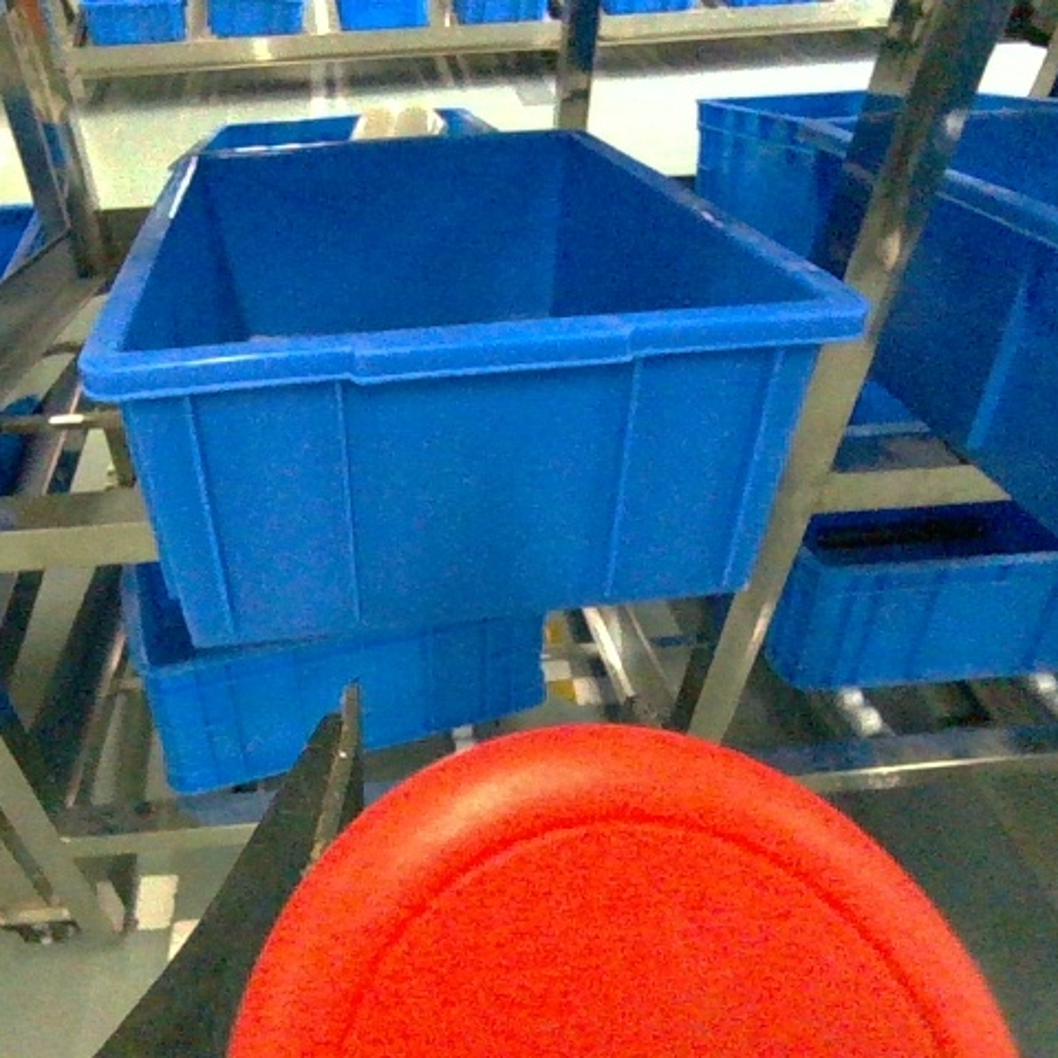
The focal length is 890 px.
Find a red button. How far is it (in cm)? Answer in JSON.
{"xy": [618, 904], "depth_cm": 6.7}
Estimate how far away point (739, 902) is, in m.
0.066
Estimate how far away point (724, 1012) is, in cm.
6.5
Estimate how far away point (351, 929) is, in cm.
6.5
